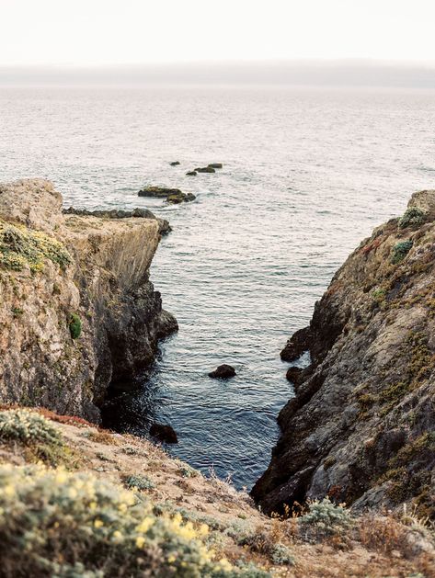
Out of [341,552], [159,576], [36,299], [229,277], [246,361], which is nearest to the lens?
[159,576]

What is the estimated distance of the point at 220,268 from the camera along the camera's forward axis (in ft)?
239

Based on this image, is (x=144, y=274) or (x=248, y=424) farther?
(x=144, y=274)

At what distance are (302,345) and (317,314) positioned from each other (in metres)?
3.80

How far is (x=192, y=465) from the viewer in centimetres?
3694

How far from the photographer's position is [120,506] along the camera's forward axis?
9297 millimetres

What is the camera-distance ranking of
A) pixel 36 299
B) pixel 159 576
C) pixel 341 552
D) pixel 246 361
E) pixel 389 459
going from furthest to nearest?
pixel 246 361 → pixel 36 299 → pixel 389 459 → pixel 341 552 → pixel 159 576

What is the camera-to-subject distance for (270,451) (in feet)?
128

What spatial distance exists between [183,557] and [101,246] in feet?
140

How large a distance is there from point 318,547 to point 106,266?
3927cm

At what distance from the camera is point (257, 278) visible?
6975cm

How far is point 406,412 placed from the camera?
82.3 feet

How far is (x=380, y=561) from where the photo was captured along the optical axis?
14172mm

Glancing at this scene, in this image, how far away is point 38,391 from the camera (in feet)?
101

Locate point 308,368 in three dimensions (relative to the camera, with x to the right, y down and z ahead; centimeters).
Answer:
(835, 726, 4672)

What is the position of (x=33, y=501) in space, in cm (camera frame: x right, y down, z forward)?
(-301, 347, 832)

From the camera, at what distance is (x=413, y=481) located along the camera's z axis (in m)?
21.4

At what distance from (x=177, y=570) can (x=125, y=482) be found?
952cm

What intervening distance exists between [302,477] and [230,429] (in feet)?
41.2

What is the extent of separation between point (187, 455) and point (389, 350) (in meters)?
17.2

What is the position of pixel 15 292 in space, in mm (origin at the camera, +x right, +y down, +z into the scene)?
(-11995, 218, 30188)

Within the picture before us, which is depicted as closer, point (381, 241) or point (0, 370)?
point (0, 370)

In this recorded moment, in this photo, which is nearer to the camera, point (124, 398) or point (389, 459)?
point (389, 459)
